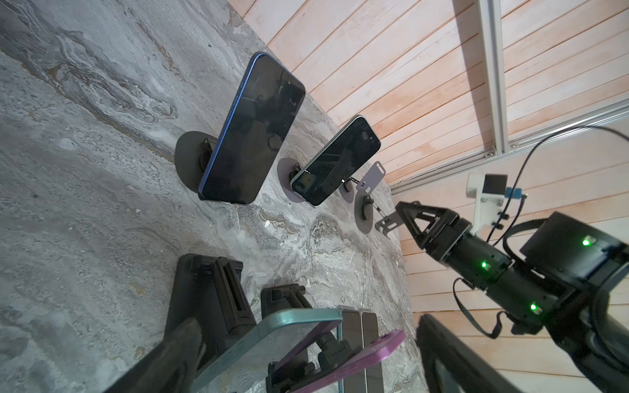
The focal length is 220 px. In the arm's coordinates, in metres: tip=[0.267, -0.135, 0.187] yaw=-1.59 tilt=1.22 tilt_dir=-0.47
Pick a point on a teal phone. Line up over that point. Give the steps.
Teal phone: at (272, 326)
Where the gripper would land: (248, 328)
Error right in the image: about 0.007 m
Error up in the image: about 0.001 m
Image right, in the arm's axes = (cos(yaw), sin(yaw)) = (cos(-1.59), sin(-1.59)) = (-0.019, -1.000)
Image up, in the arm's axes = (-sin(yaw), cos(yaw)) = (1.000, -0.019)
Move = error right * image right + error up * image up = 0.007 * (-0.019, -1.000) + 0.001 * (1.000, -0.019) = (0.001, -0.007) m
Goal = tip + move = (0.267, -0.135) + (0.001, -0.007) = (0.268, -0.142) m
Distance to move = sqrt(0.001^2 + (-0.007)^2) = 0.007 m
Lined up before the move (within 0.02 m)? 0.007 < 0.02, so yes
